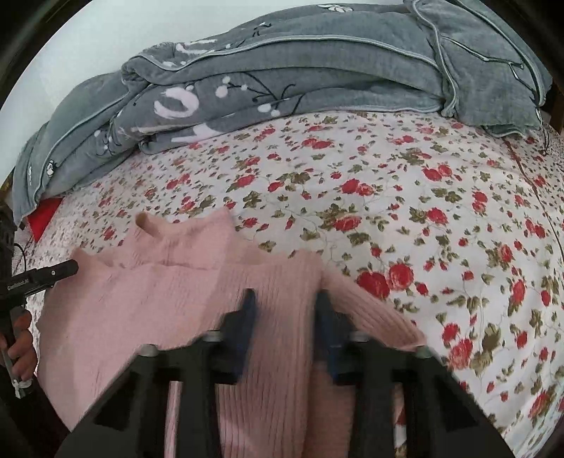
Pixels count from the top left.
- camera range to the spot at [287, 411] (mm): 81
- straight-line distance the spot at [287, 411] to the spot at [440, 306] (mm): 116
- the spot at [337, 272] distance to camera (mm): 132
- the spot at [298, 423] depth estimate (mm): 77
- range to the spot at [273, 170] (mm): 245
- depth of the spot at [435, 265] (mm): 135
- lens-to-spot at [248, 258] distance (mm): 166
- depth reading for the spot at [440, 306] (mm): 115
